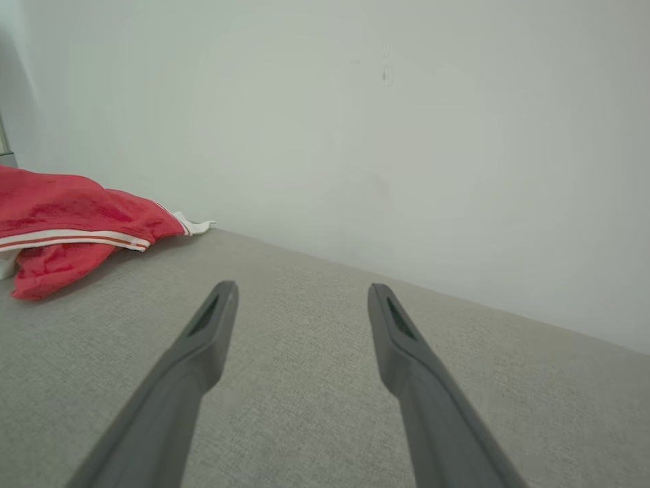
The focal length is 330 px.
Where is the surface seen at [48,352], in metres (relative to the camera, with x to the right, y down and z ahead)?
(-0.217, 0.085, 0.239)

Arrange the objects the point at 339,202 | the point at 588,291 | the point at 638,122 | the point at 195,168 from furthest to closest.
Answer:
the point at 195,168, the point at 339,202, the point at 588,291, the point at 638,122

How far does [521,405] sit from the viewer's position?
0.763 feet

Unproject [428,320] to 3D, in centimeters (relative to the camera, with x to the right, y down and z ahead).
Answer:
(10.1, 7.5, 32.7)

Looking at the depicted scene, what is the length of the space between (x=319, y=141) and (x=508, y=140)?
0.966 ft

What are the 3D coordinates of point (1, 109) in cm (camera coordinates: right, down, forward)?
(-107.0, -44.9, 103.4)

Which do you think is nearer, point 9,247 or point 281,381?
point 281,381

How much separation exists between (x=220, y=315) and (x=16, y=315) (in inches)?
12.59

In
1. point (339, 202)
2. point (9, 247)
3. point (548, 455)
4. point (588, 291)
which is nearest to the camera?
point (548, 455)

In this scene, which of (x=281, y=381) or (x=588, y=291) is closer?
(x=281, y=381)

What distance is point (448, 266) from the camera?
1.852 ft

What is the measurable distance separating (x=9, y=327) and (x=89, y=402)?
13.7 centimetres

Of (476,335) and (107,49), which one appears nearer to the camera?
(476,335)

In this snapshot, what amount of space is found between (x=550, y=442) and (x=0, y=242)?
484 mm

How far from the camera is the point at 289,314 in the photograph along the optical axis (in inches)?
12.09

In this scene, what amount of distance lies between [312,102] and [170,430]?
0.598m

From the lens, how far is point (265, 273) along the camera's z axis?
385 mm

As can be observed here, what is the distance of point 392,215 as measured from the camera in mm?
583

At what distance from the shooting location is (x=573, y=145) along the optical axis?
0.449 meters

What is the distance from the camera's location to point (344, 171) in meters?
0.598

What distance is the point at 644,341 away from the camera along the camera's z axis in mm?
469

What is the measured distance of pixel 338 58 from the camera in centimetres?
55.0

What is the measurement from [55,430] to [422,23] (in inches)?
23.69
